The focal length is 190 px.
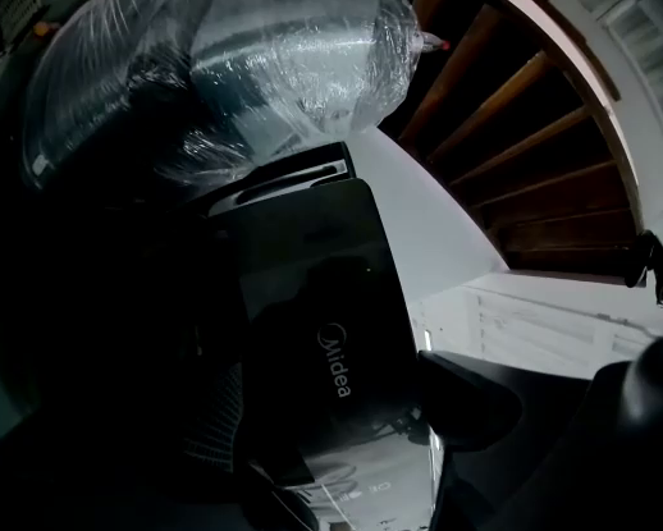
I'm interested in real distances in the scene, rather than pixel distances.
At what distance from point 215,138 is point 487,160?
1.416 m

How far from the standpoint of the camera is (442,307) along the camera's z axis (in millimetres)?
2969

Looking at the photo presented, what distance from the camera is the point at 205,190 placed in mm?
631

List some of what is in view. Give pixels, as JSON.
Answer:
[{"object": "wooden staircase", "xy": [508, 127]}, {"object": "brand logo", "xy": [334, 362]}]

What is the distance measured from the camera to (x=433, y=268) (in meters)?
1.554

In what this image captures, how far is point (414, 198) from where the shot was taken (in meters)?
1.470

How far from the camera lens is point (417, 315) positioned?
399.2cm

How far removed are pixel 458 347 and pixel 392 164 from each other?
2884mm

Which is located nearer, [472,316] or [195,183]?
[195,183]

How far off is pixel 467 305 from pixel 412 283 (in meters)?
1.362

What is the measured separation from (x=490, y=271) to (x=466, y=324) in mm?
1162

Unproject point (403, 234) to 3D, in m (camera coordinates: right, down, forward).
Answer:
(0.596, -0.253, 1.516)

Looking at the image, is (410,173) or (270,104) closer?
(270,104)

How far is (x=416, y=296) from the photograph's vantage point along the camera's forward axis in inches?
62.77

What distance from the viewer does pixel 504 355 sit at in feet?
5.804

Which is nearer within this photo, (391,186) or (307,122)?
(307,122)

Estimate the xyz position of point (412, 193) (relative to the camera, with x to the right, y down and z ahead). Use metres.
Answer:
(0.673, -0.596, 1.465)

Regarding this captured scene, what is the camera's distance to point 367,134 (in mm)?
1419
